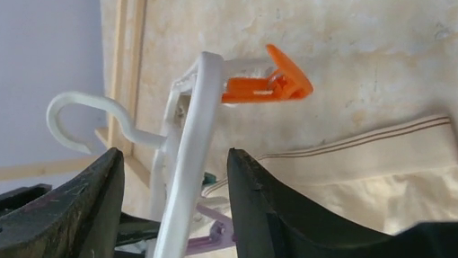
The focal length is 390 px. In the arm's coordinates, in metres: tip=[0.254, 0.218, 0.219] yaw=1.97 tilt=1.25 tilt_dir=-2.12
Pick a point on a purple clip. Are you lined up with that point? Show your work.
Purple clip: pixel (220, 239)
Where the gripper would land if lowered straight down: (450, 134)
Offset right in the image ≈ -0.086 m
Offset up in the image ≈ -0.072 m
Image right, in the arm's axes = (cos(yaw), sin(yaw)) = (cos(1.97), sin(1.97)) = (-0.389, 0.921)
Image up, in the arm's axes = (-sin(yaw), cos(yaw)) = (-0.921, -0.389)
Move = offset right × image right + offset up × image up = -0.086 × (-0.389, 0.921) + (-0.072) × (-0.921, -0.389) = (0.100, -0.051) m
Target = tip + move = (0.254, 0.218) + (0.100, -0.051) = (0.354, 0.167) m
Distance to move = √(0.100² + (-0.051)²) = 0.112 m
Lined up (within 0.02 m)? 0.112 ≥ 0.02, so no
